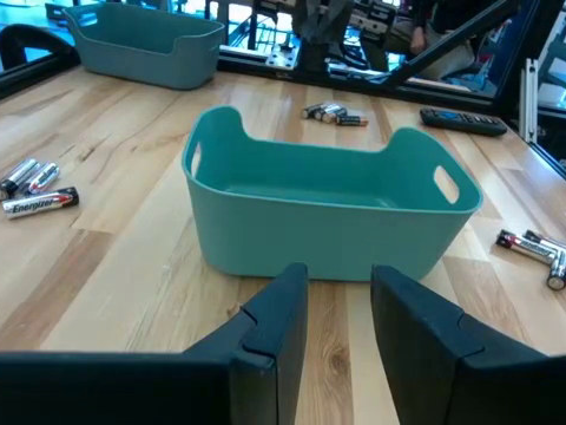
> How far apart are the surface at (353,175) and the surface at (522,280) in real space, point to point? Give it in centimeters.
16.8 centimetres
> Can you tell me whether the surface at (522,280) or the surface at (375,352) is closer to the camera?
the surface at (375,352)
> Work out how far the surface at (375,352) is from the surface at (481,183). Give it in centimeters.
29.2 centimetres
